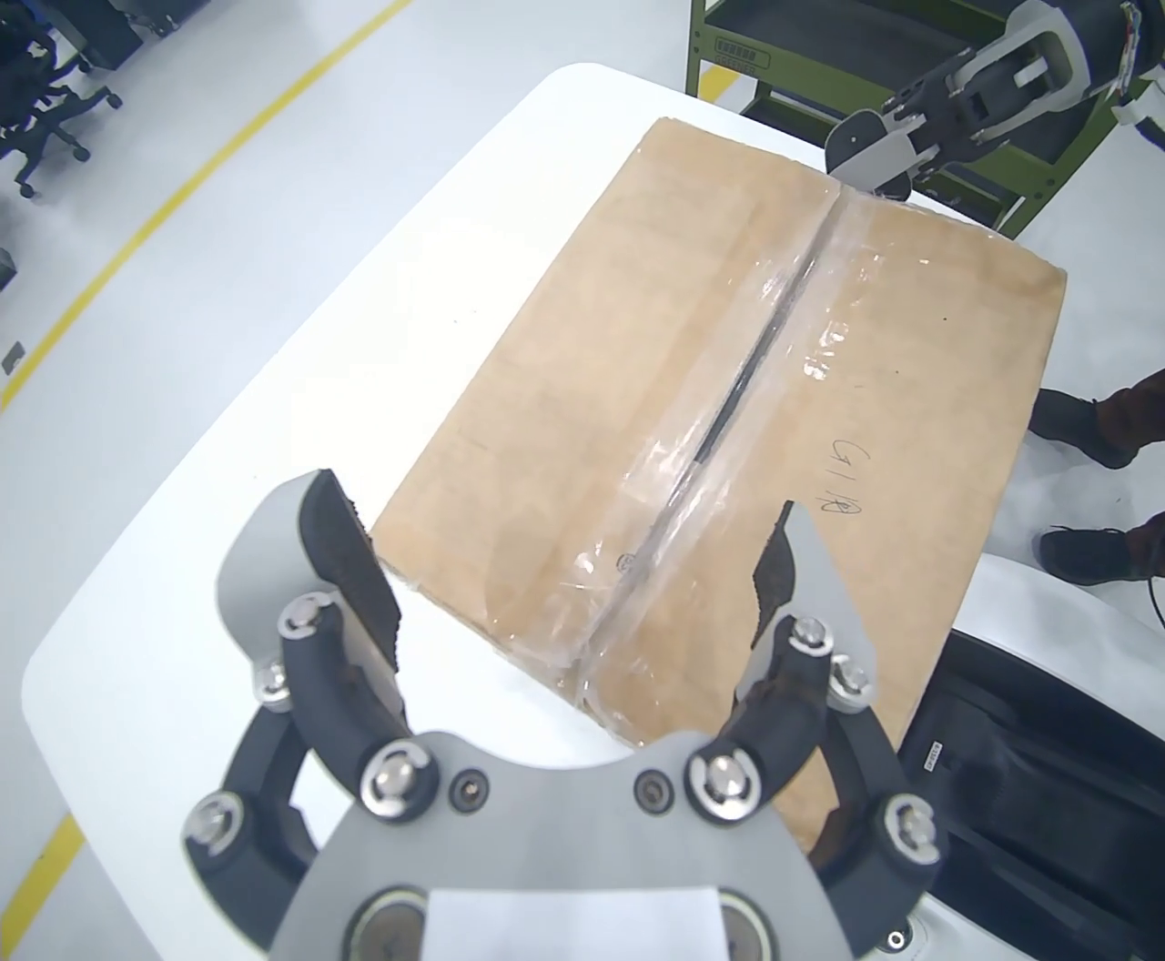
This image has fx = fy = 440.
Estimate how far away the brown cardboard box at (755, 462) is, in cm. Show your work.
Physical size ≈ 24.1 cm
Edge pixels: (495, 348), (976, 559)
Size in pixels = √((976 − 495)² + (559 − 348)²) = 525 px
Distance = focal length × physical size / size in pixels = 440 × 24.1 / 525 = 20.2 cm
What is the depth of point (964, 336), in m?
0.195
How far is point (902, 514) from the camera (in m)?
0.181
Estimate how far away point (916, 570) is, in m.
0.174
